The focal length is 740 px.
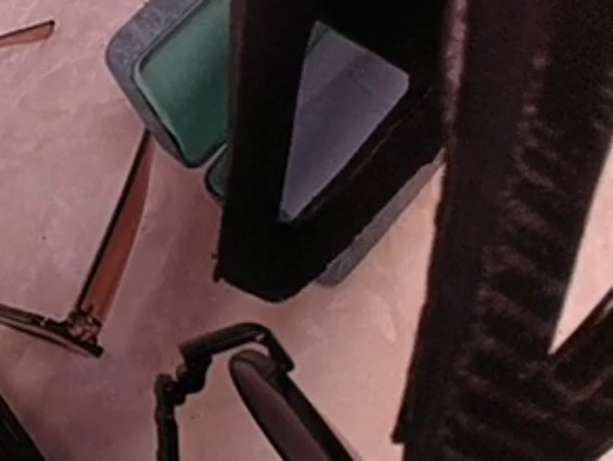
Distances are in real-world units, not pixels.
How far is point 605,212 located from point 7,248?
245mm

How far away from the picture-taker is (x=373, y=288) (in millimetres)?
263

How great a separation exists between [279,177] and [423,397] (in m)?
0.083

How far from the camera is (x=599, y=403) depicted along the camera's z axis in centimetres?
6.4

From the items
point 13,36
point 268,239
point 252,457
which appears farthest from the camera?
point 13,36

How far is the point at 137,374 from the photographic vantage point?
26.7 centimetres

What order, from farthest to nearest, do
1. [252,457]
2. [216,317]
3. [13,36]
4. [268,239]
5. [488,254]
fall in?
[13,36] → [216,317] → [252,457] → [268,239] → [488,254]

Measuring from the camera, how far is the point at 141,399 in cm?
26.2

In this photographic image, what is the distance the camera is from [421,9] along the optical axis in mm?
146

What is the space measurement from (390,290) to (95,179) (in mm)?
138

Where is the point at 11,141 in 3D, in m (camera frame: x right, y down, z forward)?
(-0.140, -0.044, 0.332)

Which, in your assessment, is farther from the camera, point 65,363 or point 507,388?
point 65,363

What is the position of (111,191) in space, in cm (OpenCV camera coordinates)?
(-8.2, -1.7, 30.6)

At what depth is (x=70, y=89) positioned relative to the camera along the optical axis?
1.109ft

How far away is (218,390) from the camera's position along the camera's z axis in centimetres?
25.8

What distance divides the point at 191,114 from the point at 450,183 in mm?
201

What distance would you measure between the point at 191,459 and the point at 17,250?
0.125 meters

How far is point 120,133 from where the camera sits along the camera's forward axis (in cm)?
31.9

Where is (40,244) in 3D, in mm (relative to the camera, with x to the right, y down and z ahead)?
(-113, 5, 302)

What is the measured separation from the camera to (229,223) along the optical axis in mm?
142

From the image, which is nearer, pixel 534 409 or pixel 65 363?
pixel 534 409

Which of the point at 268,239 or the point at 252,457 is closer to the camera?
the point at 268,239
